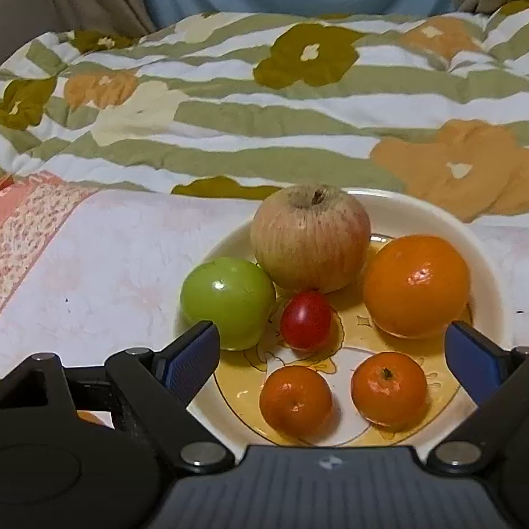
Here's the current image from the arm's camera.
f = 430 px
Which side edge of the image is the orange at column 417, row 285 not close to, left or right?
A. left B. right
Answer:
A. left
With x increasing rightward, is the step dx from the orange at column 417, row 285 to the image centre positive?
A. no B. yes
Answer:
A. no
